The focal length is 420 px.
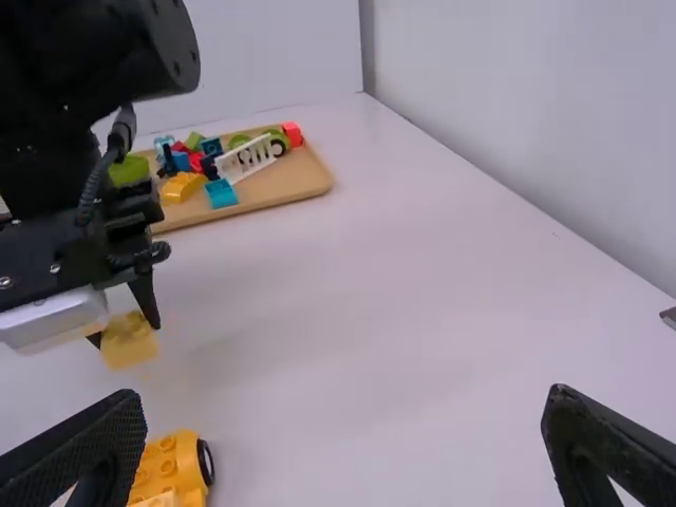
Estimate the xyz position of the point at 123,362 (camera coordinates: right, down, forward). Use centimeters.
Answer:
(-15.3, 7.4, 29.2)

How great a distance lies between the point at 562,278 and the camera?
1.262 ft

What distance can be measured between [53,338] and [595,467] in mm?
226

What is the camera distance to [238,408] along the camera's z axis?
301 mm

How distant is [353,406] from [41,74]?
265 mm

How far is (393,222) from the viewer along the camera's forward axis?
48.1 cm

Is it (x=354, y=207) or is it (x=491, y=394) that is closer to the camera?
(x=491, y=394)

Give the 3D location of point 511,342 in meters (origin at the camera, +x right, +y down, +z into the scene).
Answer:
(0.137, 0.067, 0.329)

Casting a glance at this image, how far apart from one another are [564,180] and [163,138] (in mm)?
599

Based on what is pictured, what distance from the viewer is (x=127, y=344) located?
0.935 feet

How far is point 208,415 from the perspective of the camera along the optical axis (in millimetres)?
298

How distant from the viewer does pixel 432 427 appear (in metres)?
0.277

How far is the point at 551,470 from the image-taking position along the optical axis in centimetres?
24.9

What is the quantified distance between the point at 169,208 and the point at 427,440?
1.409 feet

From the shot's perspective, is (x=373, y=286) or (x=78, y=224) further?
(x=373, y=286)

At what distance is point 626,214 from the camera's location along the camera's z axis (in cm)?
40.2

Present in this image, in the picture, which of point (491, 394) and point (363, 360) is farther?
point (363, 360)

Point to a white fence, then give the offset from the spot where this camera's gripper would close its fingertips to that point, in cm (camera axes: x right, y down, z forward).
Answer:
(245, 158), offset (-13.4, -17.7, 49.5)
